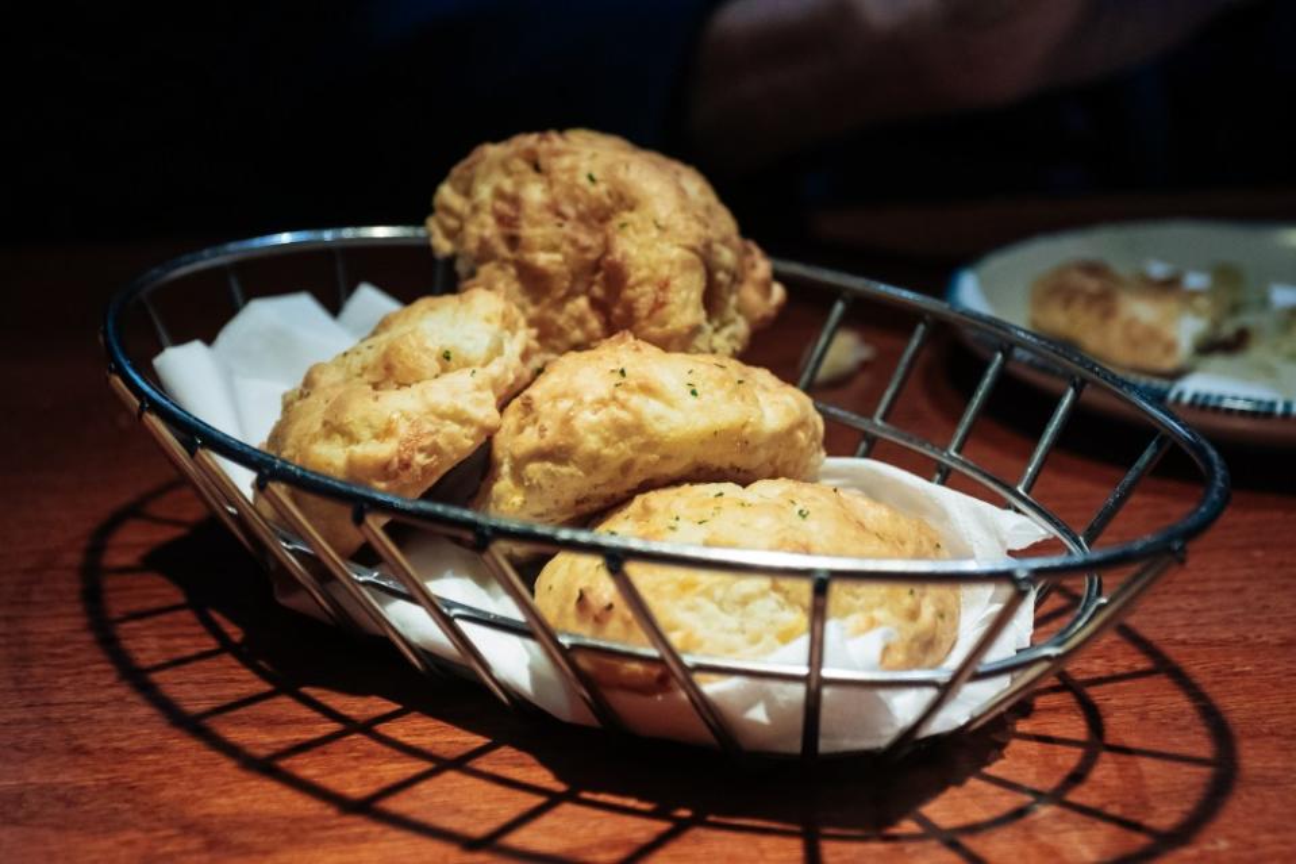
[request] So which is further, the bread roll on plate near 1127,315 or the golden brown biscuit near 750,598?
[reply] For the bread roll on plate near 1127,315 versus the golden brown biscuit near 750,598, the deeper object is the bread roll on plate.
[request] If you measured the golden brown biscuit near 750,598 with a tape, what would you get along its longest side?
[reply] The estimate for the length of the golden brown biscuit near 750,598 is 8.3 cm.
